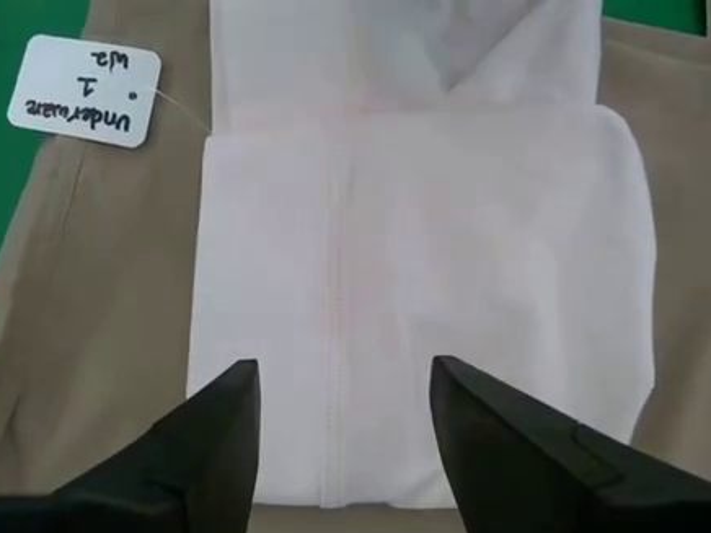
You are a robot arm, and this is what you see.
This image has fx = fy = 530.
The white tag at pixel [85, 90] has a width of 4 centimeters.
The range from the camera to the white tag at pixel [85, 90] is 19 centimeters.
The estimated depth of the pale white-pink folded garment at pixel [424, 310] from the camera is 16 centimeters.
